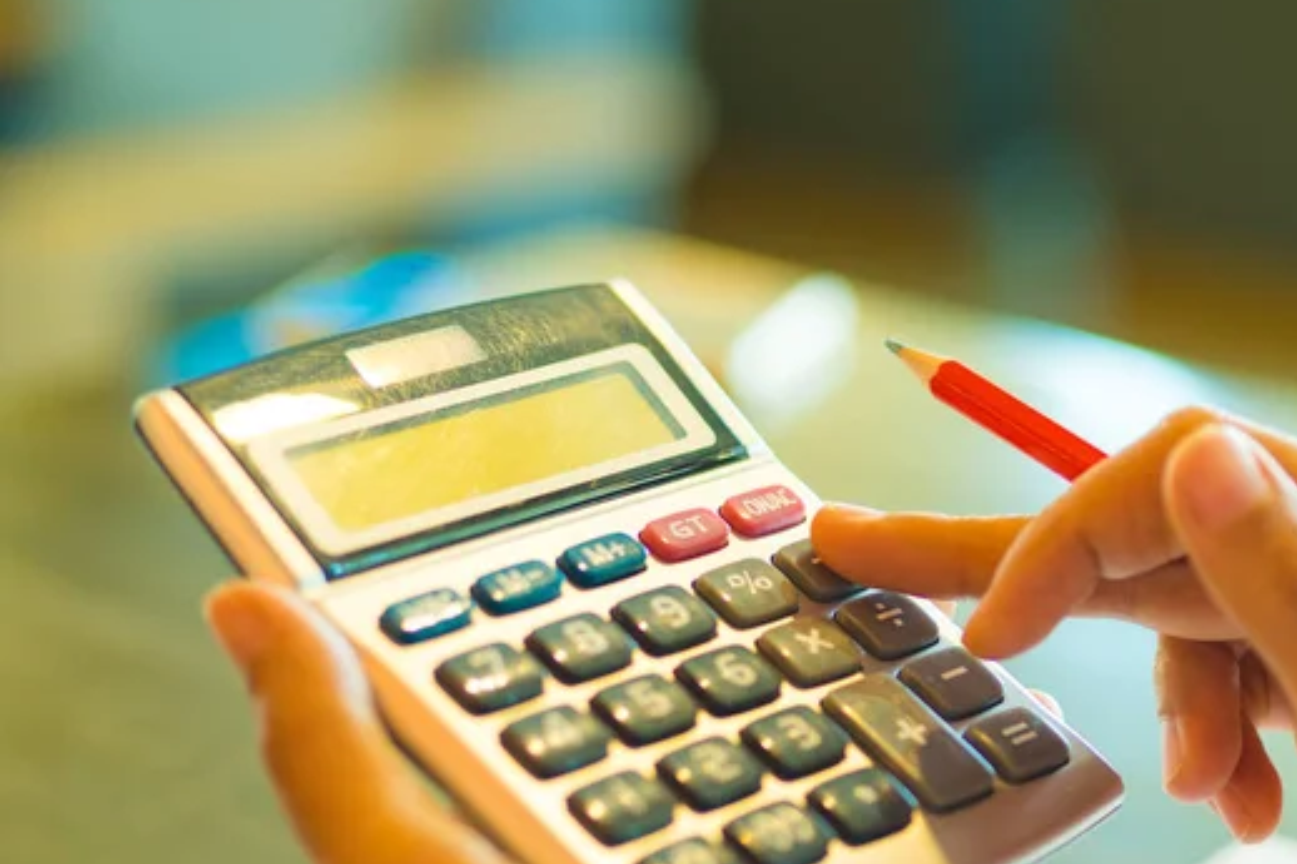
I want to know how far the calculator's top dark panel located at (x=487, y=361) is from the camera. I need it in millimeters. 453
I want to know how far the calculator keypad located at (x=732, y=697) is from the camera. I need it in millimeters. 414
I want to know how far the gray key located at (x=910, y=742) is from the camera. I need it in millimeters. 413
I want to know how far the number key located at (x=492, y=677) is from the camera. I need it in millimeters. 403
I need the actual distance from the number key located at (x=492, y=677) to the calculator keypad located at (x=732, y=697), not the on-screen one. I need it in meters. 0.03
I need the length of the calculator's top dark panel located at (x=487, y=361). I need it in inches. 3
